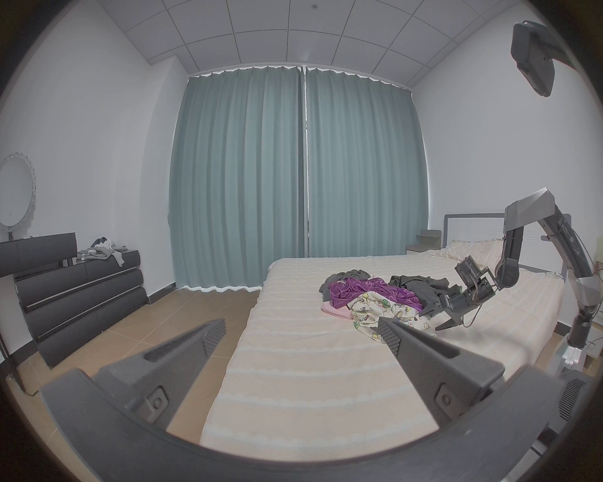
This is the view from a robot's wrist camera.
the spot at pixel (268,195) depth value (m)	1.67
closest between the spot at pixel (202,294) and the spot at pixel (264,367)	spot at pixel (264,367)
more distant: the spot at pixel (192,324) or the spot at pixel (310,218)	spot at pixel (310,218)
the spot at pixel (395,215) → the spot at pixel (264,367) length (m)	2.06
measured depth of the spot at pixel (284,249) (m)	1.74
